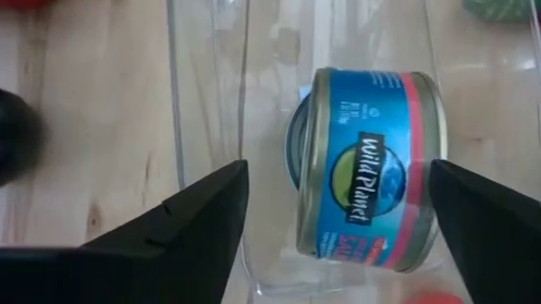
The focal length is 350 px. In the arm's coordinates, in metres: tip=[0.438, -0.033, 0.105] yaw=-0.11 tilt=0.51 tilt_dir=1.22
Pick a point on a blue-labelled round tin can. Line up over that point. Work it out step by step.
Blue-labelled round tin can: pixel (367, 182)
Going straight down, the gripper lands at: (338, 172)
Gap right in the image ≈ 0.009 m
Gap up in the image ≈ -0.003 m
Image right, in the arm's axes = (cos(yaw), sin(yaw)) = (cos(-0.11), sin(-0.11)) = (0.994, -0.110)
Image up, in the arm's axes = (-sin(yaw), cos(yaw)) = (0.110, 0.994)
Move = gap right × image right + gap up × image up = 0.009 × (0.994, -0.110) + (-0.003) × (0.110, 0.994) = (0.009, -0.004) m
Target = tip + move = (0.438, -0.033) + (0.009, -0.004) = (0.447, -0.037) m
Distance to move = √(0.009² + (-0.004)²) = 0.010 m
Lined up before moving (within 0.02 m)? 0.010 < 0.02, so yes
